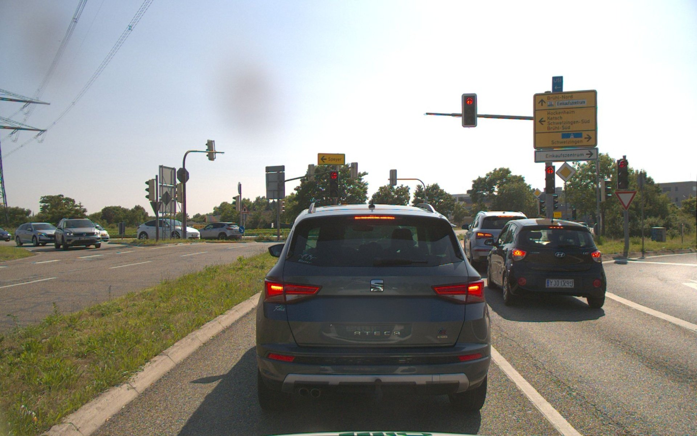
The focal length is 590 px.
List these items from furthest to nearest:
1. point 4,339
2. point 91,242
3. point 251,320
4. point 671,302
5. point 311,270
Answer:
point 91,242 → point 671,302 → point 251,320 → point 4,339 → point 311,270

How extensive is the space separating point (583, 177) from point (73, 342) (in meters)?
66.3

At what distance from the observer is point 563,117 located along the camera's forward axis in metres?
24.4

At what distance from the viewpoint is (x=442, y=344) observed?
3895 millimetres

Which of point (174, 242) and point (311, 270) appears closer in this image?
point (311, 270)

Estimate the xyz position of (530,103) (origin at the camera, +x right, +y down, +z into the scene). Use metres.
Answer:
(7.41, -4.47, 24.69)

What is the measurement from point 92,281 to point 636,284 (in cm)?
1267

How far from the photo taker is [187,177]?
37034 mm

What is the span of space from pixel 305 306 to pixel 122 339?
3107 millimetres

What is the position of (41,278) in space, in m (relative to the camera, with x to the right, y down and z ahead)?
(-7.73, 1.50, 14.51)

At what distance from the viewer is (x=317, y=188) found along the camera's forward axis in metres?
67.1

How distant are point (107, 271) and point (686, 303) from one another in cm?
1402

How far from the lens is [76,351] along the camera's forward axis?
19.2ft

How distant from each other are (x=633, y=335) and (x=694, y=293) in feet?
17.8

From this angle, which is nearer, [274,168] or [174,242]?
[174,242]

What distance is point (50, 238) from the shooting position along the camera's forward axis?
37.3 metres

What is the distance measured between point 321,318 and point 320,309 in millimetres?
65

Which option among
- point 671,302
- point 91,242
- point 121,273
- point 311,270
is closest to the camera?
point 311,270

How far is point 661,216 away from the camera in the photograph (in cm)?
7056

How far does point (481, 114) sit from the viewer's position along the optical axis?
2530 cm

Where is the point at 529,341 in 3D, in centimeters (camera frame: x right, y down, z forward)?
(214, 148, 715)

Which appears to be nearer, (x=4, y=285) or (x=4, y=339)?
(x=4, y=339)

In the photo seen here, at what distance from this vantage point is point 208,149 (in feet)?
132
